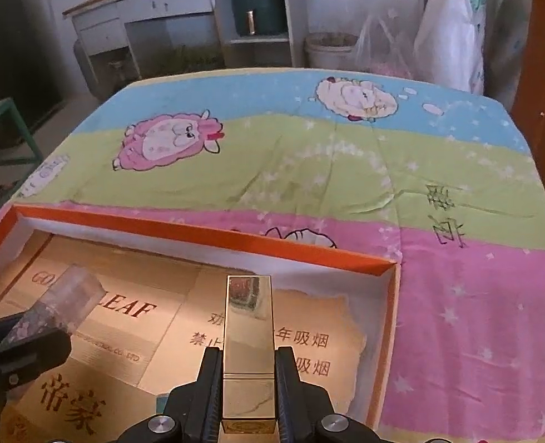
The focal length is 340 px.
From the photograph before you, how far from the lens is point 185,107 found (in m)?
0.376

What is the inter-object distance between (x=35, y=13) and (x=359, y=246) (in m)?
2.961

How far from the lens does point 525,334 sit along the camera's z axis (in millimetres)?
154

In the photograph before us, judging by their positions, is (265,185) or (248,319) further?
(265,185)

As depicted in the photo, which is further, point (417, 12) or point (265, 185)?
point (417, 12)

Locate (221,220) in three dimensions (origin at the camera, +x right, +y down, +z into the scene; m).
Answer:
(-0.035, -0.001, 0.236)

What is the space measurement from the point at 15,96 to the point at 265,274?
271.1cm

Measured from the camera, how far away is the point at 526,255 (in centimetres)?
19.2

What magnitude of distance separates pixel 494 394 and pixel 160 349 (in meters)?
0.181

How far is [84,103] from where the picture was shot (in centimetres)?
217.1

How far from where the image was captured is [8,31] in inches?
64.74

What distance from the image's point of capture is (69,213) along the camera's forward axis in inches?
8.59

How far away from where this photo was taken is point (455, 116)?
319 millimetres

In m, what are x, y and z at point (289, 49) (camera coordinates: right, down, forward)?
(0.089, -0.814, 1.471)

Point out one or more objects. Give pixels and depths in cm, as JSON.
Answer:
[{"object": "gold case", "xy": [249, 355], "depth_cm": 11.0}]

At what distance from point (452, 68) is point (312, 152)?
41.17 inches

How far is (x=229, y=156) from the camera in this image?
289 mm
